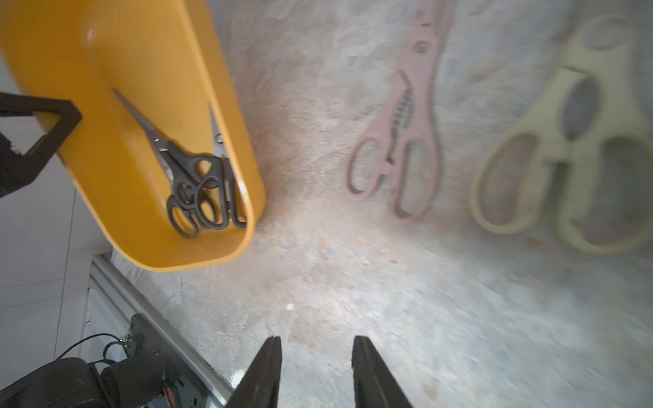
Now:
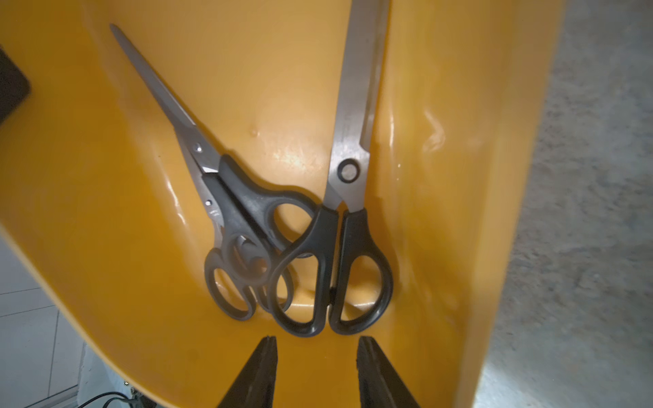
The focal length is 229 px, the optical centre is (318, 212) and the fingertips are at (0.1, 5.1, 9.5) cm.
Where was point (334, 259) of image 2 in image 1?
[224, 184]
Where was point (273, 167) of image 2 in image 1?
[193, 144]
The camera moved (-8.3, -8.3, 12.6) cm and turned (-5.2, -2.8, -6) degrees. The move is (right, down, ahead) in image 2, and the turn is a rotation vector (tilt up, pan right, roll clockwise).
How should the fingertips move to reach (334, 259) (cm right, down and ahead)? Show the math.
Same point in image 1: (224, 184)
Lens distortion: small
Without the rotation = (224, 184) rotated by (5.2, 2.8, 6) degrees = (240, 154)
Disparity in y = 154 - 259 = -105 px
Pixels from centre = 154 - 212 = -58 px
Depth = (focal length * move down - pixels from centre * move ahead) / disparity = (229 * (-8.3) - (-58) * 12.6) / (-105) = (-1900.7 - (-730.8)) / (-105) = -1169.9 / (-105) = 11.1 cm
Right of the camera ~ 0.8 cm
Down from the camera ~ 2.1 cm
From the fingertips = (right, down, depth) - fingertips = (0.8, 2.1, 11.1) - (0.1, 5.1, 9.5) = (0.7, -3.0, 1.6) cm
Would the fingertips close on that exact spot? no
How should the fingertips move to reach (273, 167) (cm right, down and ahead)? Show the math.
Same point in image 1: (193, 144)
Lens distortion: small, but non-square pixels can throw off triangulation
Depth ~ 11.3 cm
Right of the camera = (x - centre x) * depth / focal length = (273 - 318) * 11.3 / 229 = -2.2 cm
Down from the camera = (y - centre y) * depth / focal length = (167 - 212) * 11.3 / 229 = -2.2 cm
From the fingertips = (right, down, depth) - fingertips = (-2.2, -2.2, 11.3) - (0.1, 5.1, 9.5) = (-2.3, -7.3, 1.8) cm
Would the fingertips close on that exact spot? no
